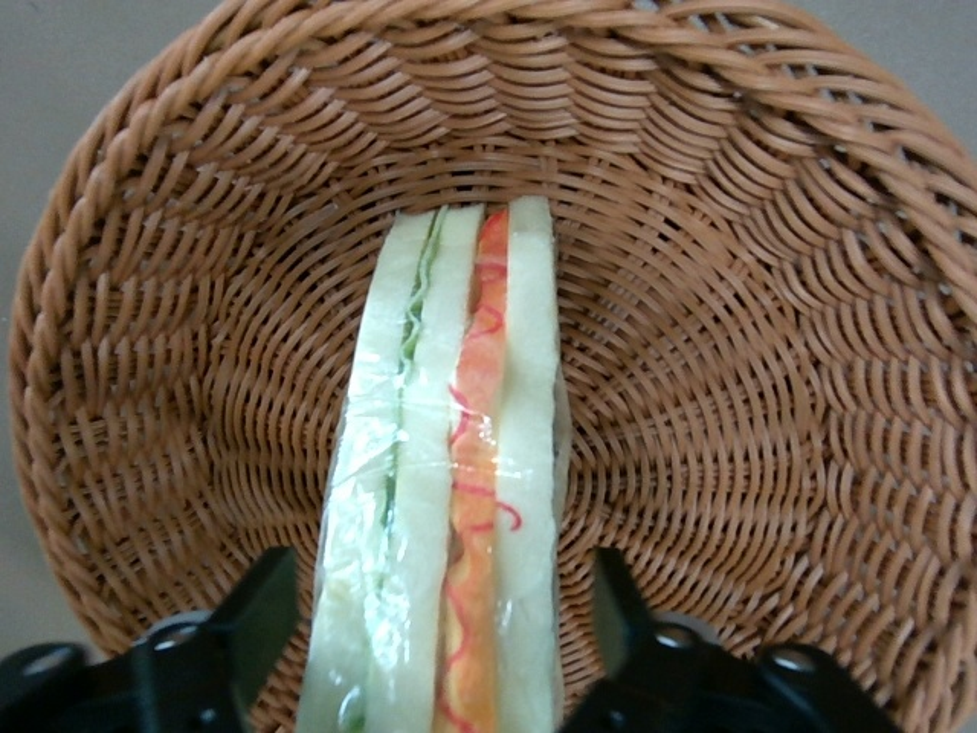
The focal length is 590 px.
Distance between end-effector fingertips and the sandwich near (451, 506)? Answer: 0.045 m.
